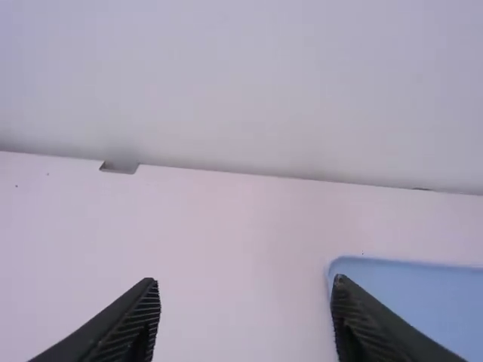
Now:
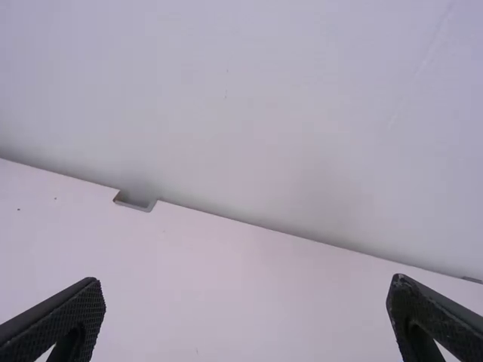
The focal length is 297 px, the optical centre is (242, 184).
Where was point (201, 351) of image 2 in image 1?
[191, 263]
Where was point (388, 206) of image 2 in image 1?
[337, 132]
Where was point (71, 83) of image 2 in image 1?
[45, 66]
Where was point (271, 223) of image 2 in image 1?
[242, 169]
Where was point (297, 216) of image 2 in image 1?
[264, 158]
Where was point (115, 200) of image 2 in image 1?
[101, 168]
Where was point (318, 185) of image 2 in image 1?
[274, 124]
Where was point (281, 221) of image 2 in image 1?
[251, 165]
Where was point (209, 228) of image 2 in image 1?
[188, 178]
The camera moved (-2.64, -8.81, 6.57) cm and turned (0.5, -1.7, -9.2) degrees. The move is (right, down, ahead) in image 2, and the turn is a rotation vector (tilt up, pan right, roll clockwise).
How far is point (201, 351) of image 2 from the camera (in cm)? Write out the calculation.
Same point in image 1: (191, 263)
Lens distortion: small
Corrected for the turn = (191, 263) rotated by (-0.5, 1.7, 9.2) degrees = (188, 257)
Shift in y = 257 - 351 = -94 px
Pixels from centre = 257 - 184 = 73 px
Depth = (focal length * move down - pixels from centre * move ahead) / shift = (297 * (-8.81) - 73 * 6.57) / (-94) = (-2616.57 - 479.61) / (-94) = -3096.18 / (-94) = 32.9 cm
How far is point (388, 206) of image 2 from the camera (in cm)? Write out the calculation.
Same point in image 1: (337, 132)
Lens distortion: small
Corrected for the turn = (337, 132) rotated by (-0.5, 1.7, 9.2) degrees = (354, 151)
Shift in y = 151 - 206 = -55 px
Pixels from centre = 151 - 184 = -33 px
Depth = (focal length * move down - pixels from centre * move ahead) / shift = (297 * (-8.81) - (-33) * 6.57) / (-55) = (-2616.57 - (-216.81)) / (-55) = -2399.76 / (-55) = 43.6 cm
